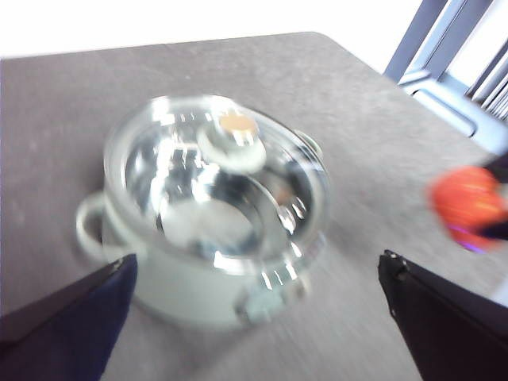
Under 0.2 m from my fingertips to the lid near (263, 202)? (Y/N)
N
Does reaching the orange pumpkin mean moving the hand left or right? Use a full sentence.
With respect to the fingers, the orange pumpkin is located on the right.
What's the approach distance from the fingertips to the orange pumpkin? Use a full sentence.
Looking down the gripper's axis, the fingertips are behind the orange pumpkin by 0.195 m.
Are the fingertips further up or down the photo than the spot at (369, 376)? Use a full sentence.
In the photo, the fingertips appear further up.
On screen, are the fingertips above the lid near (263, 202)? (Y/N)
N.
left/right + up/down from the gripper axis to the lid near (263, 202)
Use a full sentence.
To line the gripper up with the lid near (263, 202) in its own frame, it should move 0.005 m to the right and 0.109 m down.
